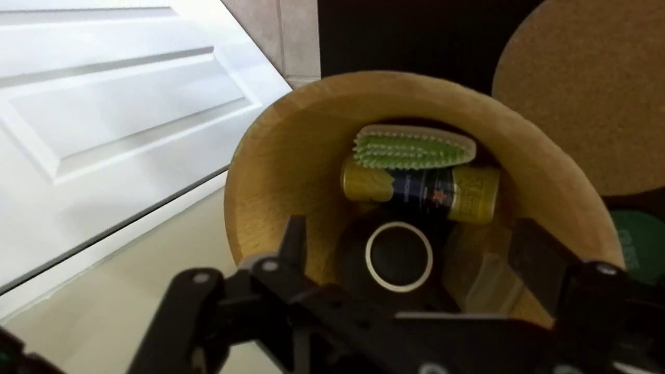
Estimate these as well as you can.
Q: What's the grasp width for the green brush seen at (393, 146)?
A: ~1.5 in
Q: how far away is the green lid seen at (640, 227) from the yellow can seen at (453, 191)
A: ~6.7 in
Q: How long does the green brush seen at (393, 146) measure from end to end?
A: ~4.0 in
